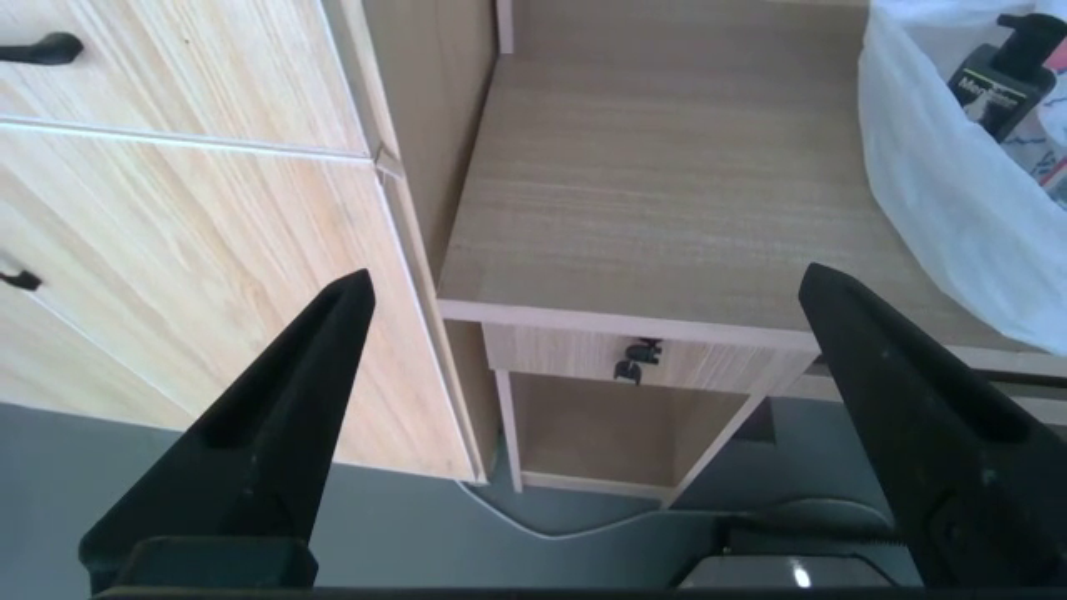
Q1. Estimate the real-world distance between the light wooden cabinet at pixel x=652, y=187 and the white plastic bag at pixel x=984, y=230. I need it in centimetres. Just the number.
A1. 24.4

